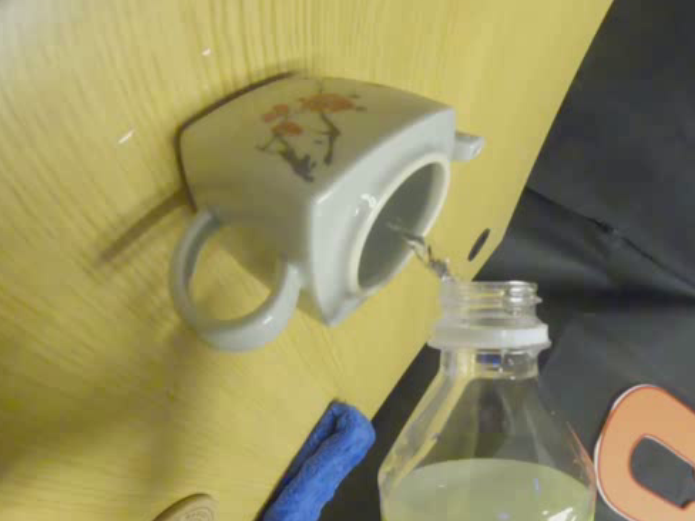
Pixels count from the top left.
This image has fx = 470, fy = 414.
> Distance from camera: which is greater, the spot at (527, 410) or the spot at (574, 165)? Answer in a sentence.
The spot at (574, 165) sits farther back.
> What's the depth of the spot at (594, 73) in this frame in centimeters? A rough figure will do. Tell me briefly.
About 84 cm from the camera.
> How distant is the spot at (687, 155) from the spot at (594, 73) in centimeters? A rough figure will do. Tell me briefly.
Just about 29 cm.
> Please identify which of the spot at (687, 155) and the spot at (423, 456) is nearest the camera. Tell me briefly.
The spot at (423, 456).
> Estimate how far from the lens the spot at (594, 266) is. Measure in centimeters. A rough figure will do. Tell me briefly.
Looks like 85 cm.
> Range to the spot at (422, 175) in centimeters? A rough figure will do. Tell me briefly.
Roughly 13 cm.
